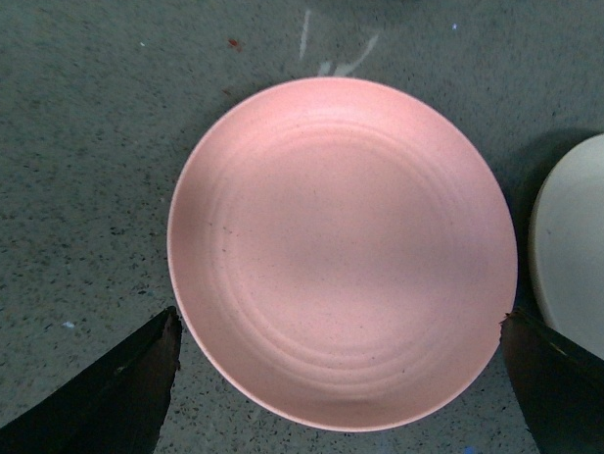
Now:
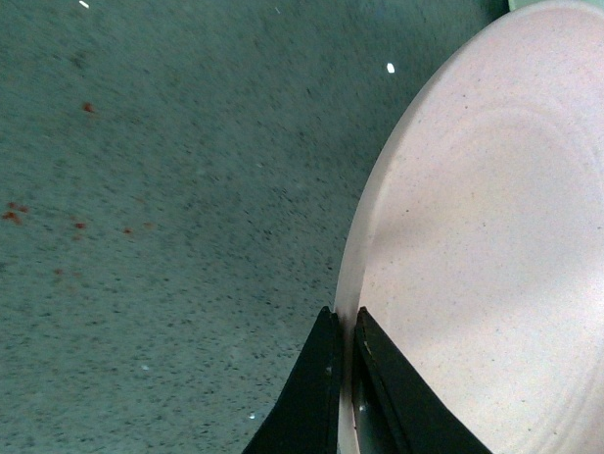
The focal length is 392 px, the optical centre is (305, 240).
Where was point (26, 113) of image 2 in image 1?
out of view
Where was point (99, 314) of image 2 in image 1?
out of view
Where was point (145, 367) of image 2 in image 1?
out of view
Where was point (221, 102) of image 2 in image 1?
out of view
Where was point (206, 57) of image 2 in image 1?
out of view
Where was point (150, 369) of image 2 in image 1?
out of view
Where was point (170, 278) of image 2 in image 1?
out of view
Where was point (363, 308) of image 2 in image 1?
on the gripper
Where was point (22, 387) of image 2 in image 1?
out of view
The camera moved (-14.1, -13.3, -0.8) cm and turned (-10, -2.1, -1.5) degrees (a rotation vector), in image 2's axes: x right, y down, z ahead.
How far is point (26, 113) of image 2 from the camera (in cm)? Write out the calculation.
Match in image 1: out of view, so can't triangulate
Estimated depth ≈ 23.1 cm
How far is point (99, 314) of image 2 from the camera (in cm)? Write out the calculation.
Match in image 1: out of view, so can't triangulate
Estimated depth ≈ 22.6 cm
